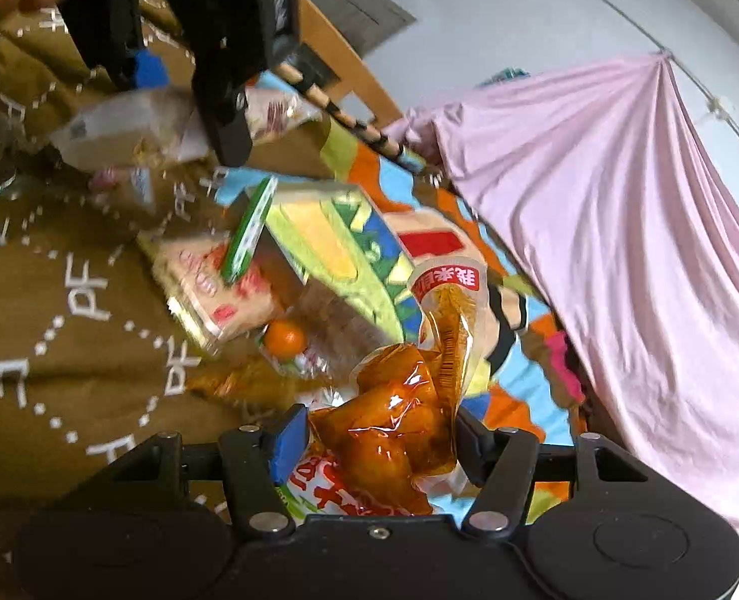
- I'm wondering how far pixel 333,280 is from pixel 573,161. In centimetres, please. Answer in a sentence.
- It comes to 80.9 centimetres.
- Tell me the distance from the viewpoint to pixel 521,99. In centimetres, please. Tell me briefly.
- About 86.3 centimetres.
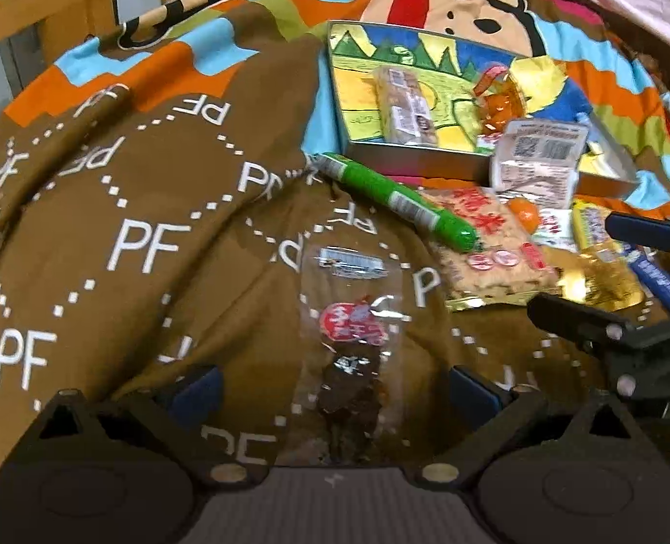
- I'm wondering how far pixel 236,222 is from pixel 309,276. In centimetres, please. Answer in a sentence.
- It comes to 4.6 centimetres.
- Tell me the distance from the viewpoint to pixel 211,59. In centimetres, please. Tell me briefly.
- About 24.2 centimetres.
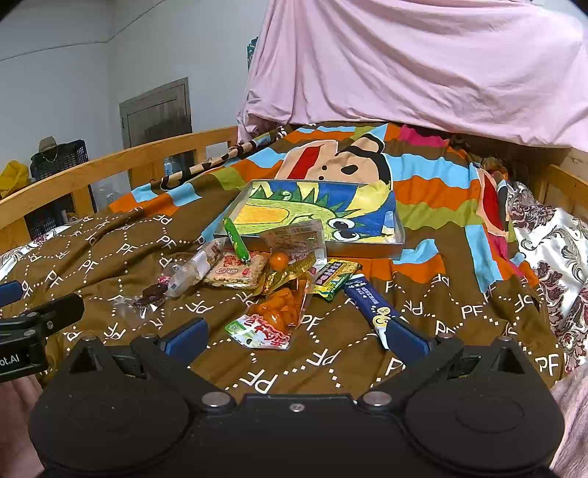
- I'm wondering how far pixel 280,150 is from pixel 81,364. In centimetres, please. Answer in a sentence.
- It comes to 80.8 centimetres.
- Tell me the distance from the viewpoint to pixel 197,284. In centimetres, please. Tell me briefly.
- About 37.2 centimetres.
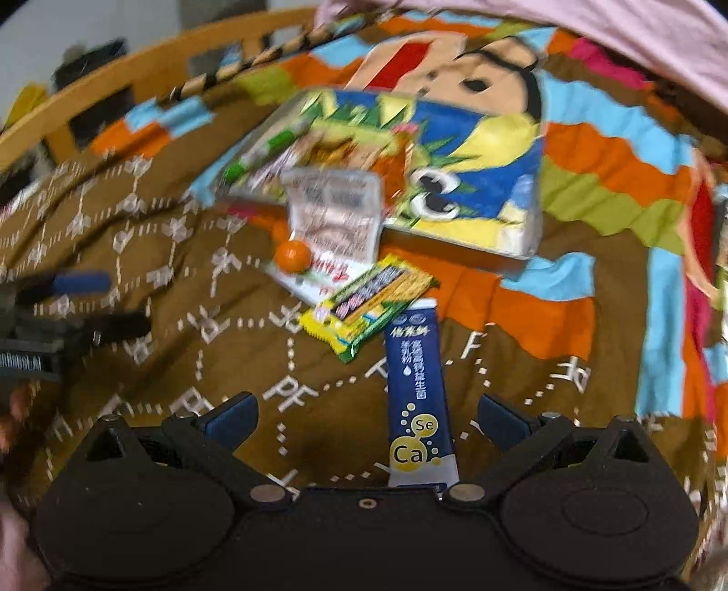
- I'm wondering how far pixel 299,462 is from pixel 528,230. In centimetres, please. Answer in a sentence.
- It comes to 28.2 centimetres.
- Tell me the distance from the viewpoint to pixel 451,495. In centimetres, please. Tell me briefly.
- About 5.4 centimetres.
